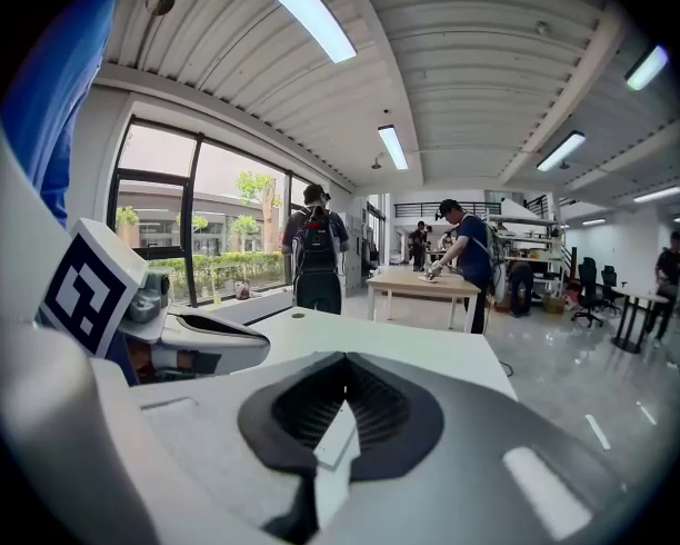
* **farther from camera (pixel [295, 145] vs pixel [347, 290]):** pixel [347, 290]
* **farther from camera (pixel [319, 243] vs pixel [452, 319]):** pixel [452, 319]
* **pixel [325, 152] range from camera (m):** 2.75
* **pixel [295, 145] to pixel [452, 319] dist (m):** 3.64
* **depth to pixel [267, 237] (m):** 2.73
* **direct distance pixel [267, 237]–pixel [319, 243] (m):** 1.96
